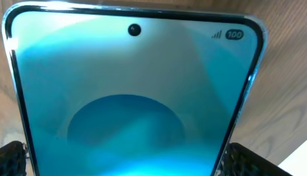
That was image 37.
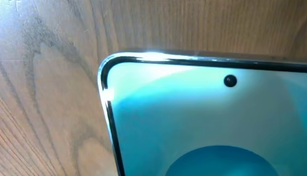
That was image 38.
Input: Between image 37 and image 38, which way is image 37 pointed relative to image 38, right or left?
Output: right
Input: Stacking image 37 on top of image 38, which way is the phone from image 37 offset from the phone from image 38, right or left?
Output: left
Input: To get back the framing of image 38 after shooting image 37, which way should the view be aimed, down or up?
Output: up
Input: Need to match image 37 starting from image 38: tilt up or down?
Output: down
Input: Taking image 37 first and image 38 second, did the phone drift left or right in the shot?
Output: right
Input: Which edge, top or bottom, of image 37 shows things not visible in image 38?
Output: bottom
